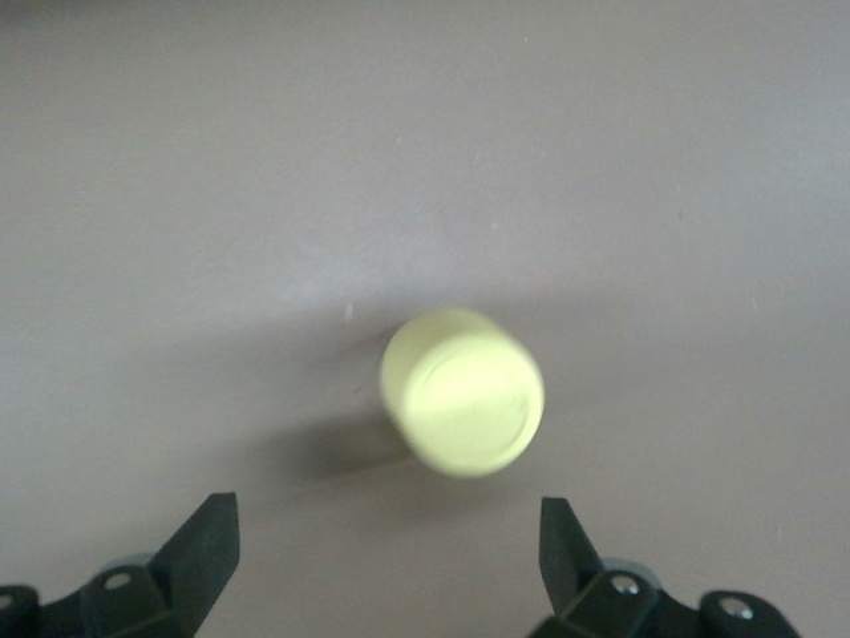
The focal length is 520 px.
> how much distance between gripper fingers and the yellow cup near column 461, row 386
Around 5.7 centimeters
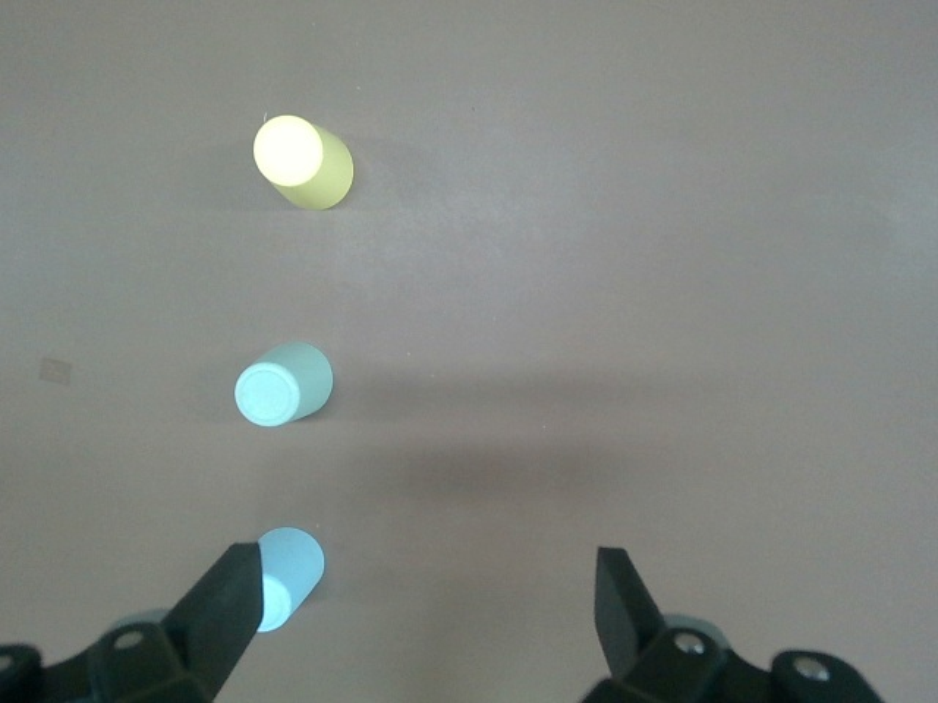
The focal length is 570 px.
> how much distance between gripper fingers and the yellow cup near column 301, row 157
Around 39.1 centimeters
